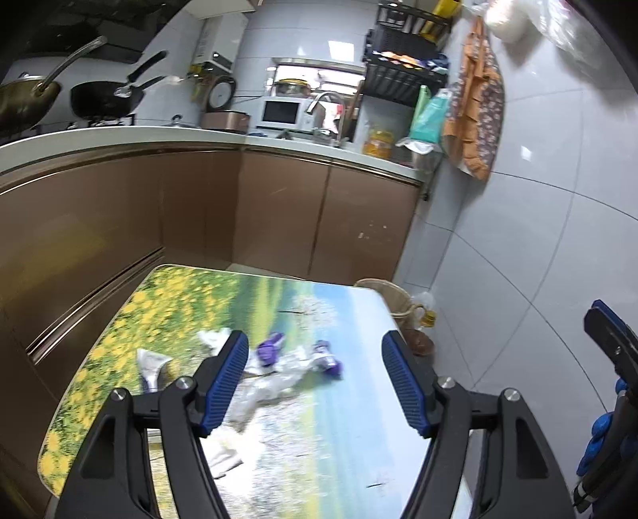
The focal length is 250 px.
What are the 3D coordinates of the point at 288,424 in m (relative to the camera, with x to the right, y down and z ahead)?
(-0.036, 0.205, 0.276)

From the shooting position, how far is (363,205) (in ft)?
3.766

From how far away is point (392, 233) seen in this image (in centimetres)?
118.8

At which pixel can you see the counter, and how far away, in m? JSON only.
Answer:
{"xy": [327, 439], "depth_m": 0.263}

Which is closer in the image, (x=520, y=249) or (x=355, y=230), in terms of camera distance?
(x=520, y=249)

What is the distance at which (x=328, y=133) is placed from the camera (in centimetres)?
141.9

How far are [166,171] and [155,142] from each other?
117mm

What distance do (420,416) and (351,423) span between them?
0.281 m

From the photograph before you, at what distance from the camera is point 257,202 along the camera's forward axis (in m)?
1.204

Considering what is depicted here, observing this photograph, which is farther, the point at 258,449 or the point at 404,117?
the point at 404,117

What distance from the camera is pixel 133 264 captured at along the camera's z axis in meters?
0.557

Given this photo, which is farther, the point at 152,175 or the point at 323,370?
the point at 152,175

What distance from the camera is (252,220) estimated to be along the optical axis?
125.0cm

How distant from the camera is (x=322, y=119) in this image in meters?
1.465

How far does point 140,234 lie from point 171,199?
17.1 cm

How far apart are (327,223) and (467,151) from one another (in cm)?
74.5

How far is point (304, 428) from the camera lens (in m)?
0.273

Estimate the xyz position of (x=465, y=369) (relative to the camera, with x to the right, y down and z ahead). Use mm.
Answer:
(488, 327, 637)
